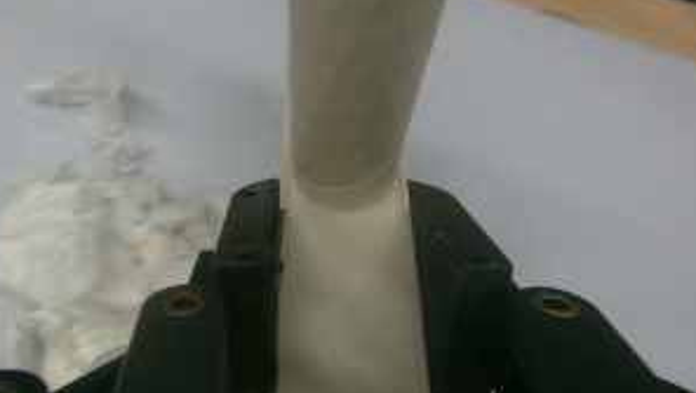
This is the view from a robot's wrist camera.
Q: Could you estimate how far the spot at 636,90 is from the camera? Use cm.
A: About 29 cm.
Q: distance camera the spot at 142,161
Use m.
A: About 0.21 m.
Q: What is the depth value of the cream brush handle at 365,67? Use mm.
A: About 72 mm.
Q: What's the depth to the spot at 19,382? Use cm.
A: About 6 cm.
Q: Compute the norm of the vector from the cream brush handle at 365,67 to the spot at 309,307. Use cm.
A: About 4 cm.
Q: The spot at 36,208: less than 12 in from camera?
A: Yep.
